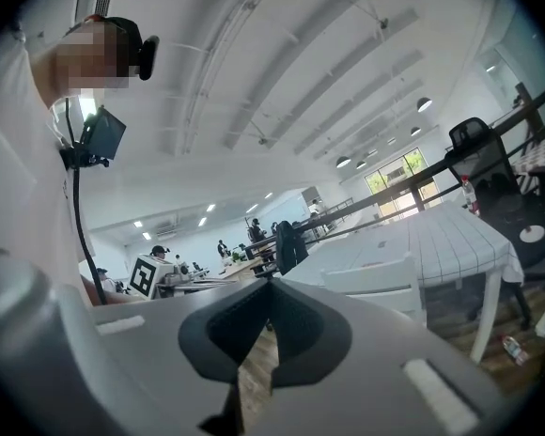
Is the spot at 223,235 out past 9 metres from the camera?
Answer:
Nope.
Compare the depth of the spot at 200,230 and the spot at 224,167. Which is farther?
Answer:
The spot at 200,230.
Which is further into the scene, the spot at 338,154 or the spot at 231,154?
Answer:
The spot at 338,154.
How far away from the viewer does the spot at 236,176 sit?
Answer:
3.50 metres.
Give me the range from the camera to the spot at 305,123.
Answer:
3.65 metres.
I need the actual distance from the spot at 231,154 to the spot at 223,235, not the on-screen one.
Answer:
2.88 metres.
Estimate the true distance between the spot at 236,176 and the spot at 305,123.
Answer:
2.57 metres.
